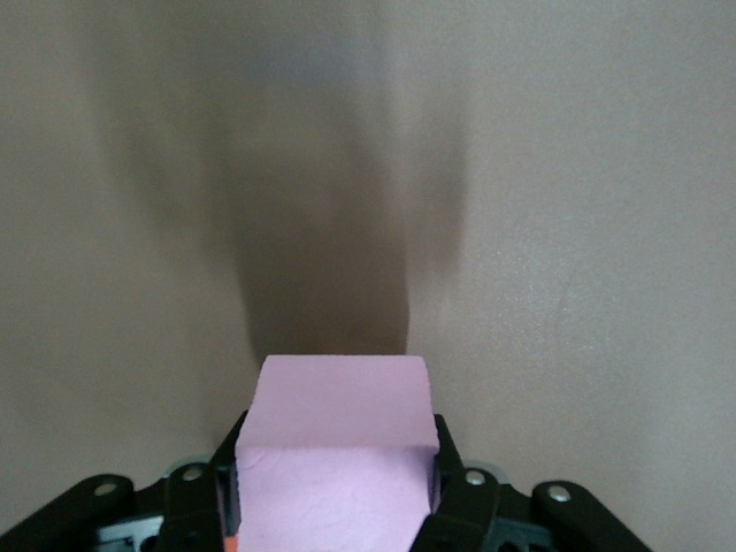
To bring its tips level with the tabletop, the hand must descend 4.8 cm.
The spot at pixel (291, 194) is 0.0 cm above the tabletop.
